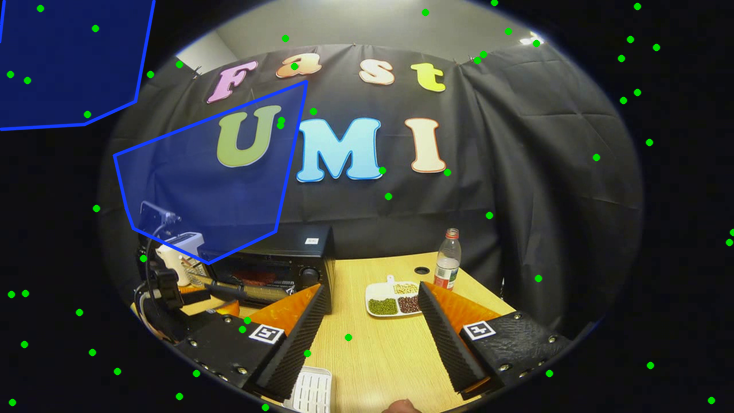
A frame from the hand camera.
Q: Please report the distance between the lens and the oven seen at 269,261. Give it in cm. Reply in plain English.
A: Its depth is about 32.7 cm.
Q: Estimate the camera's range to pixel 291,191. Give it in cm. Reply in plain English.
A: Estimated at 67.7 cm.
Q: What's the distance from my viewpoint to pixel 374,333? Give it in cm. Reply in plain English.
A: 30.7 cm.
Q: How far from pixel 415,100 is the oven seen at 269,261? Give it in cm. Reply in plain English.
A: Approximately 89.6 cm.
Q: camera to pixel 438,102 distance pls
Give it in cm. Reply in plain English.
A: It's about 71.7 cm away.
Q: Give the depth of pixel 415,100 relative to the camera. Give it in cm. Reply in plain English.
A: Pixel 415,100 sits about 69.8 cm away.
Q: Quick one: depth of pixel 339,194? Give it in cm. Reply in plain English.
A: About 70.0 cm from the camera.
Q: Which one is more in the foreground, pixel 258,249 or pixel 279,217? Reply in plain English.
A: I'd say pixel 258,249.
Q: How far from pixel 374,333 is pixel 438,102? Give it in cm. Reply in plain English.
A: About 103.8 cm apart.
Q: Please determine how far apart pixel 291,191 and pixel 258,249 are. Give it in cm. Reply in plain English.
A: roughly 38.6 cm
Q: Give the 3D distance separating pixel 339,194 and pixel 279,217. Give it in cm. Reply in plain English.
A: ~26.6 cm
